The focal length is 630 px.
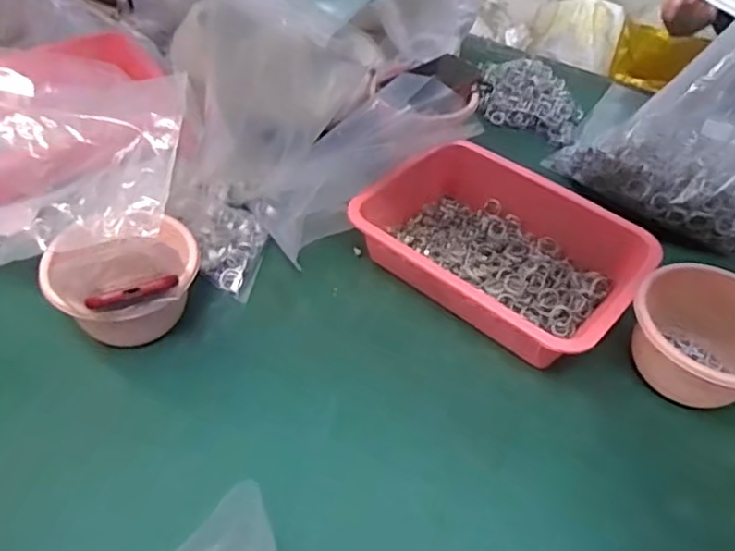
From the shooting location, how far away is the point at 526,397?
0.645 m

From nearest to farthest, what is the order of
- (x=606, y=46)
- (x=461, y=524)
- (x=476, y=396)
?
(x=461, y=524) < (x=476, y=396) < (x=606, y=46)

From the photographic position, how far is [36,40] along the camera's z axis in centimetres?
94.0

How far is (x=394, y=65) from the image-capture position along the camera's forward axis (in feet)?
3.103

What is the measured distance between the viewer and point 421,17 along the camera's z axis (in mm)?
966

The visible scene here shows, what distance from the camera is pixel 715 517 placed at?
0.584 metres

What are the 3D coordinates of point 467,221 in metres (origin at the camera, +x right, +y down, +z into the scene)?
(0.126, -0.069, 0.802)

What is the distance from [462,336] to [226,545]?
1.256 ft

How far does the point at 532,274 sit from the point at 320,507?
1.143 ft

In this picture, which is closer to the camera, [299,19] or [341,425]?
[341,425]

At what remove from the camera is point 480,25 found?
1887 millimetres

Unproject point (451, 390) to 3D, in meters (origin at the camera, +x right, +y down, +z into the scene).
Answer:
(0.086, 0.118, 0.650)

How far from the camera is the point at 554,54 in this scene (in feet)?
6.143

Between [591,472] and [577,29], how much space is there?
1.551 m

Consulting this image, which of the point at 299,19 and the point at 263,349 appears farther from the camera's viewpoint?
the point at 299,19

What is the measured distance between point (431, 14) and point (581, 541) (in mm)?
765

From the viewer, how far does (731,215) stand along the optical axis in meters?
0.815

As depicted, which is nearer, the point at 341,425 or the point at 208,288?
the point at 341,425

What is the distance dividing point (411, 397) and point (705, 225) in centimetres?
46.2

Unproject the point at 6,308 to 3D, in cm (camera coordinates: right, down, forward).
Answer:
(-41.8, 3.8, 70.4)

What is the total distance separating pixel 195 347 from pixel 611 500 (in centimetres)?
44.0

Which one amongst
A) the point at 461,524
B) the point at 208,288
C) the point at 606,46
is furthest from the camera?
the point at 606,46

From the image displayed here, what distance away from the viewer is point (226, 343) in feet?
2.238
